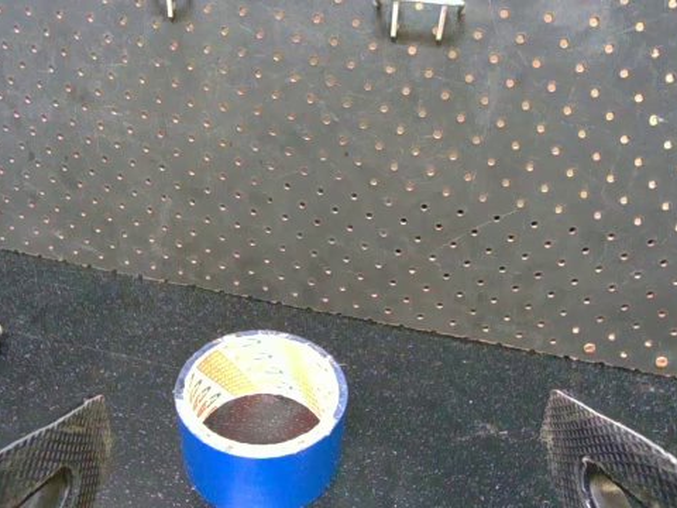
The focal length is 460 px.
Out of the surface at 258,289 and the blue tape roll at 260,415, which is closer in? The nearer one is the blue tape roll at 260,415.
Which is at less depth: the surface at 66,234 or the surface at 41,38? The nearer one is the surface at 41,38.
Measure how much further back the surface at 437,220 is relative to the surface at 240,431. My estimate is 6.3 cm.
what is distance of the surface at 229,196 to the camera Roughly 36.4 cm from the viewpoint.
